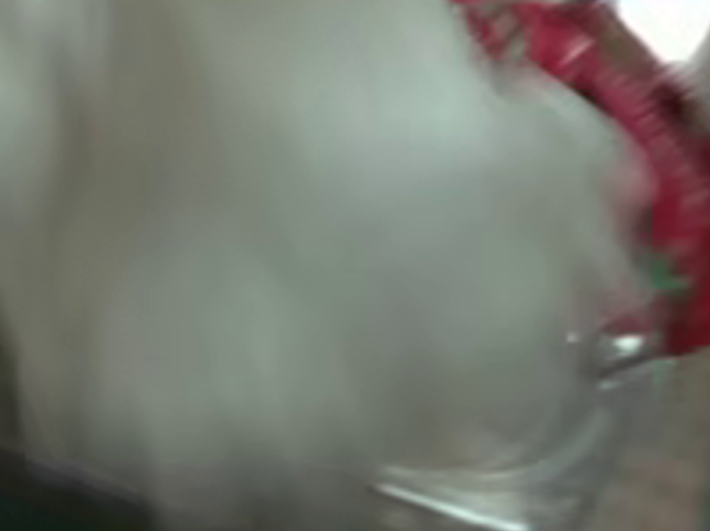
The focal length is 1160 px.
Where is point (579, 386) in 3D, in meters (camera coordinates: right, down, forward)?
(0.048, 0.025, 0.248)

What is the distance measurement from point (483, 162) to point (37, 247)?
92 mm

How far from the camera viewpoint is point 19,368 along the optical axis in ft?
0.82

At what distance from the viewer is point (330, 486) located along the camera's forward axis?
0.843 feet

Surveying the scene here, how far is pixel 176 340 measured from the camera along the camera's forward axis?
0.24 meters

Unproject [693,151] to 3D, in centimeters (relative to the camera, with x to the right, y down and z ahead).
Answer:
(6.3, -2.1, 21.5)

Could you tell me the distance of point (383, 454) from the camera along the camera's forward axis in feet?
0.83

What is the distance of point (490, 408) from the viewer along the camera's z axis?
247 millimetres

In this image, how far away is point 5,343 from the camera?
258 millimetres

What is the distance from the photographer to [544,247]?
0.742ft

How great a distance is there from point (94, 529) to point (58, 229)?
0.243 feet

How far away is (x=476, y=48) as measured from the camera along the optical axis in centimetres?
21.7

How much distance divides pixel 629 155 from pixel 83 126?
0.11 m

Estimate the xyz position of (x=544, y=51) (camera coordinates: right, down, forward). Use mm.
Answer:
(36, -40, 215)

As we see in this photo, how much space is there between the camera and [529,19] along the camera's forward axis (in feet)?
0.70
